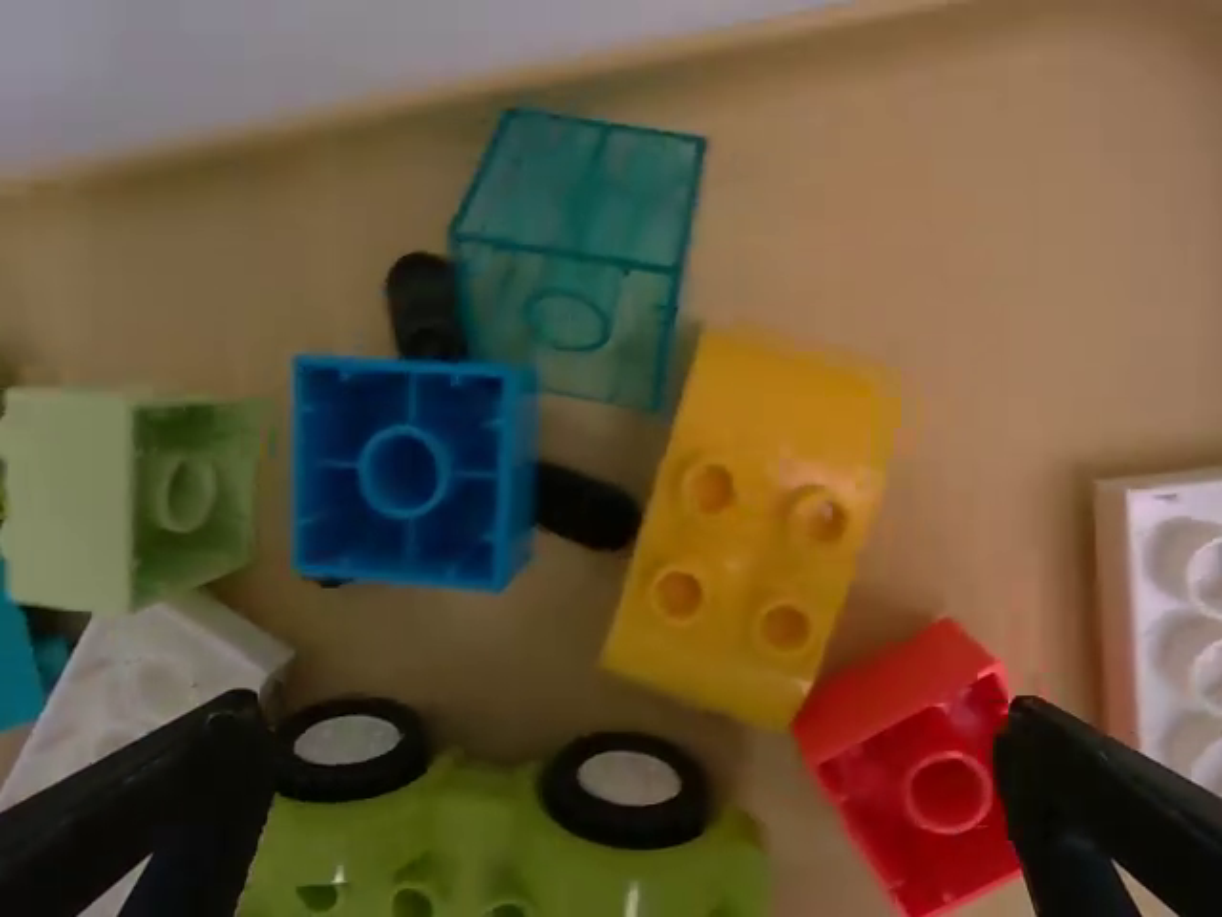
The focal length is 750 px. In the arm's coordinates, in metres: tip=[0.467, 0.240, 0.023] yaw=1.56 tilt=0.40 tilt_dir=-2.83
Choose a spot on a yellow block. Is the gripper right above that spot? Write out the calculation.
Yellow block: pixel (758, 526)
Where the gripper would land: (649, 675)
Gap right in the image ≈ 0.017 m
Gap up in the image ≈ 0.024 m
Image right, in the arm's axes = (cos(yaw), sin(yaw)) = (cos(1.56), sin(1.56)) = (0.011, 1.000)
Image up, in the arm's axes = (-sin(yaw), cos(yaw)) = (-1.000, 0.011)
Move = gap right * image right + gap up * image up = 0.017 * (0.011, 1.000) + 0.024 * (-1.000, 0.011) = (-0.024, 0.017) m
Target = tip + move = (0.467, 0.240) + (-0.024, 0.017) = (0.443, 0.257) m
Distance to move = sqrt((-0.024)^2 + 0.017^2) = 0.029 m
Lined up (within 0.02 m)? 0.029 >= 0.02, so no
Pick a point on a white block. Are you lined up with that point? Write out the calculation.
White block: pixel (1169, 612)
Where the gripper would land: (649, 675)
Gap right in the image ≈ 0.081 m
Gap up in the image ≈ 0.009 m
Image right, in the arm's axes = (cos(yaw), sin(yaw)) = (cos(1.56), sin(1.56)) = (0.011, 1.000)
Image up, in the arm's axes = (-sin(yaw), cos(yaw)) = (-1.000, 0.011)
Move = gap right * image right + gap up * image up = 0.081 * (0.011, 1.000) + 0.009 * (-1.000, 0.011) = (-0.008, 0.081) m
Target = tip + move = (0.467, 0.240) + (-0.008, 0.081) = (0.459, 0.321) m
Distance to move = sqrt((-0.008)^2 + 0.081^2) = 0.081 m
Lined up (within 0.02 m)? 0.081 >= 0.02, so no
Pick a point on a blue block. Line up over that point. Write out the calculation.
Blue block: pixel (415, 472)
Where the gripper would land: (649, 675)
Gap right in the image ≈ -0.034 m
Gap up in the image ≈ 0.033 m
Image right, in the arm's axes = (cos(yaw), sin(yaw)) = (cos(1.56), sin(1.56)) = (0.011, 1.000)
Image up, in the arm's axes = (-sin(yaw), cos(yaw)) = (-1.000, 0.011)
Move = gap right * image right + gap up * image up = -0.034 * (0.011, 1.000) + 0.033 * (-1.000, 0.011) = (-0.033, -0.034) m
Target = tip + move = (0.467, 0.240) + (-0.033, -0.034) = (0.434, 0.206) m
Distance to move = sqrt((-0.033)^2 + (-0.034)^2) = 0.047 m
Lined up to begin with (within 0.02 m)? 0.047 >= 0.02, so no
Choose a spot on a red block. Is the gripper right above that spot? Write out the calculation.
Red block: pixel (915, 767)
Where the gripper would land: (649, 675)
Gap right in the image ≈ 0.040 m
Gap up in the image ≈ -0.012 m
Image right, in the arm's axes = (cos(yaw), sin(yaw)) = (cos(1.56), sin(1.56)) = (0.011, 1.000)
Image up, in the arm's axes = (-sin(yaw), cos(yaw)) = (-1.000, 0.011)
Move = gap right * image right + gap up * image up = 0.040 * (0.011, 1.000) + (-0.012) * (-1.000, 0.011) = (0.012, 0.040) m
Target = tip + move = (0.467, 0.240) + (0.012, 0.040) = (0.479, 0.280) m
Distance to move = sqrt(0.012^2 + 0.040^2) = 0.042 m
Lined up (within 0.02 m)? 0.042 >= 0.02, so no
